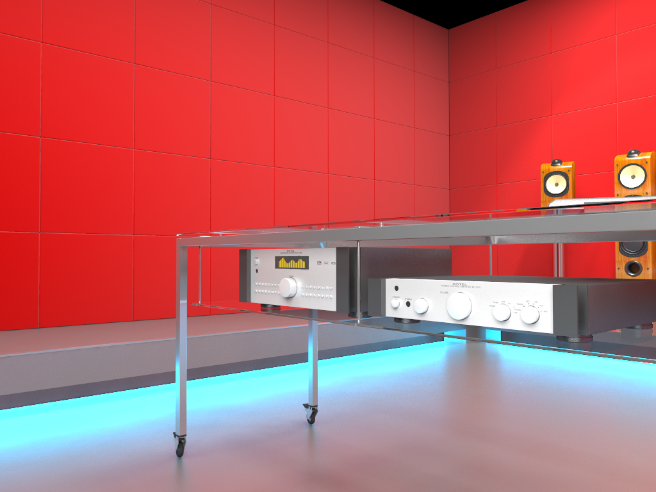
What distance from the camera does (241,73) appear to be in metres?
3.80

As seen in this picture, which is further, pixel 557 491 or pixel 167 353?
pixel 167 353

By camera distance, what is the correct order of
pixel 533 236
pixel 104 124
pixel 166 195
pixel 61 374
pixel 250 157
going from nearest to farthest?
1. pixel 533 236
2. pixel 61 374
3. pixel 104 124
4. pixel 166 195
5. pixel 250 157

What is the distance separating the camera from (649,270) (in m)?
3.49

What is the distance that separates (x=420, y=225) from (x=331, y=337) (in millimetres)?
2273

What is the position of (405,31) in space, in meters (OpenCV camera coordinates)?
(0.67, -1.85, 4.91)

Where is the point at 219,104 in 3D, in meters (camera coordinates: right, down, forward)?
(-0.70, -0.92, 3.69)

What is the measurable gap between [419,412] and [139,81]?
2445mm

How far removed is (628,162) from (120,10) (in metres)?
3.21

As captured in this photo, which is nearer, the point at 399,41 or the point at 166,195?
the point at 166,195

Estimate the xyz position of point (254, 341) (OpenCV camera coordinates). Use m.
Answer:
(-0.37, 0.48, 2.88)

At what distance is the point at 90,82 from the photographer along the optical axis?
3.15 metres

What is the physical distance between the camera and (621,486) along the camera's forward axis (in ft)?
5.00

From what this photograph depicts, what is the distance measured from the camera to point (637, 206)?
791mm

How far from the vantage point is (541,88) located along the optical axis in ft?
15.1

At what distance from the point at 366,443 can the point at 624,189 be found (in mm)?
2636

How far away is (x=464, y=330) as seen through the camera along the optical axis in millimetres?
1052

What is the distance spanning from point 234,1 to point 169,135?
1061 mm

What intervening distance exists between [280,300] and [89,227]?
6.91ft

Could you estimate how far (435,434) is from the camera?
1974mm

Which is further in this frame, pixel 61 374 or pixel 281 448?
pixel 61 374

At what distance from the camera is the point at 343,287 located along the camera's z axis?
122 centimetres

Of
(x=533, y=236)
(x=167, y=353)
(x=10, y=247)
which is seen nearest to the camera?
(x=533, y=236)
